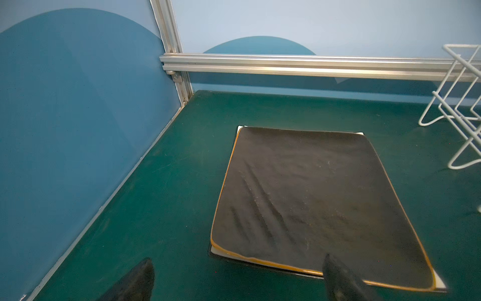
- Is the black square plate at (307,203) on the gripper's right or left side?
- The black square plate at (307,203)? right.
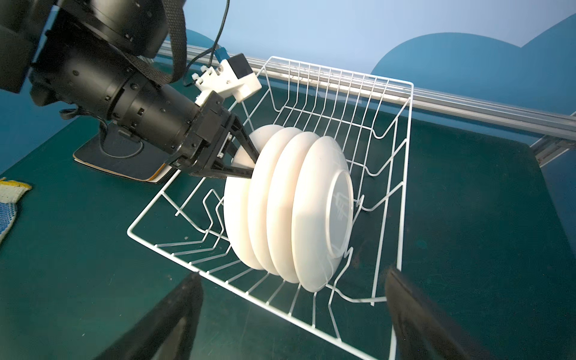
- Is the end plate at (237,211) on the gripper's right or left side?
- The end plate at (237,211)? left.
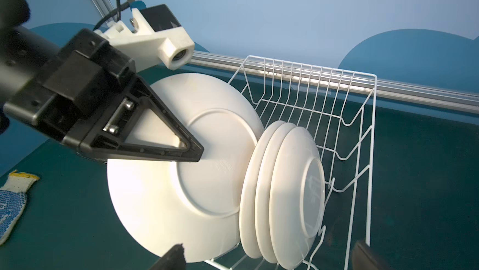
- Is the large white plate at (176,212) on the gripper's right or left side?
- The large white plate at (176,212)? left.
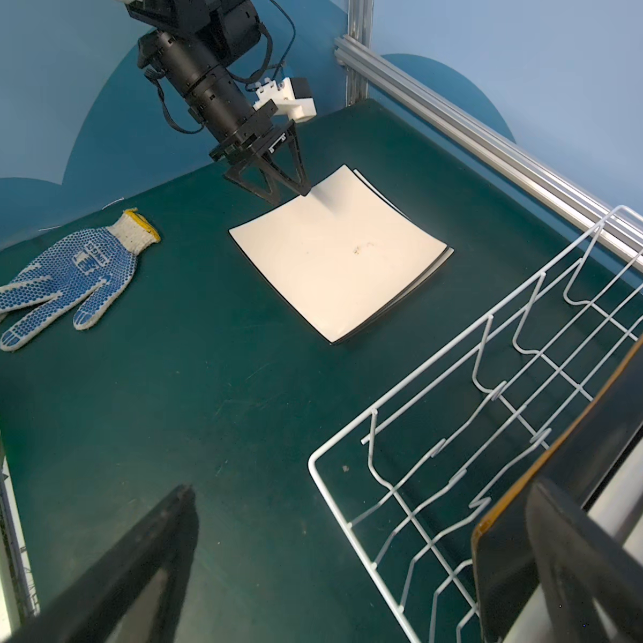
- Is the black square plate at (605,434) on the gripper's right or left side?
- The black square plate at (605,434)? right.
